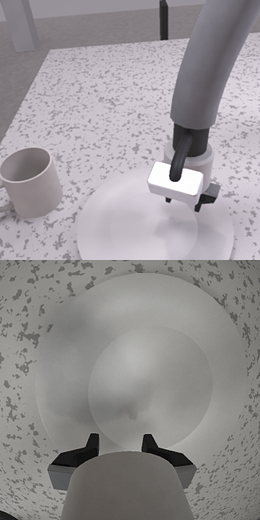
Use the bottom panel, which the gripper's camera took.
Q1. Does the plate seen at column 142, row 369 lie farther from the camera than the surface at column 222, row 499? Reply YES or NO.
A1. NO

Q2. Depth to the surface at column 99, row 403, please. Report lengths in cm. A rough figure will do. Write numbers in words.
A2. sixteen centimetres

Q3. I need to know which is nearer the camera, the surface at column 39, row 495 or the surface at column 9, row 386.
A3. the surface at column 9, row 386

Q4. Along the viewing direction, how far away is the surface at column 152, row 344, in cm? A rough figure will do. Write numbers in words.
A4. fifteen centimetres

Q5. How far is the surface at column 222, row 499 to the plate seen at column 142, row 369, in cm? A rough figure will do. Write numbers in words.
A5. thirty-five centimetres

